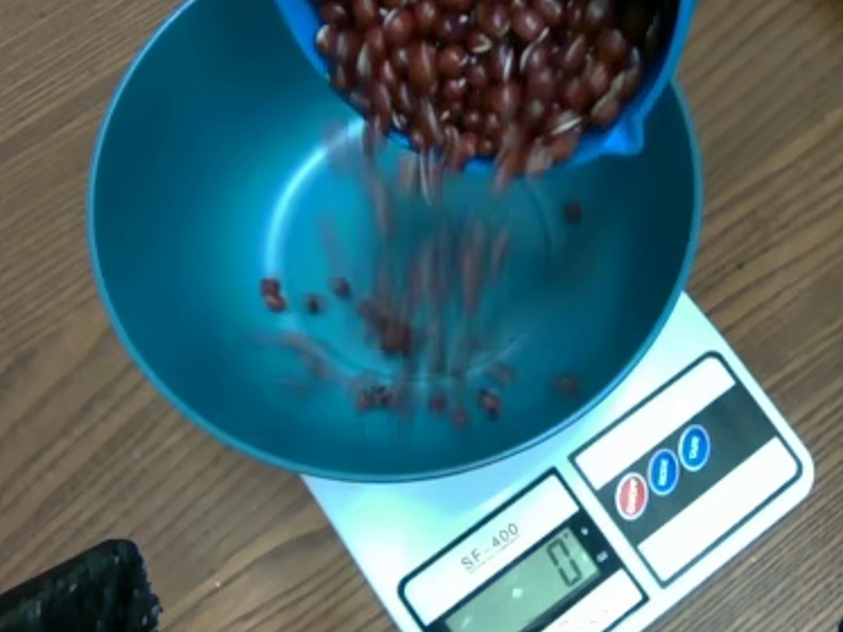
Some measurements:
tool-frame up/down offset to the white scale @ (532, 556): 0.110m down
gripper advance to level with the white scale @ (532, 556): 0.120m
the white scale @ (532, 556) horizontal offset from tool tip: 0.008m to the right
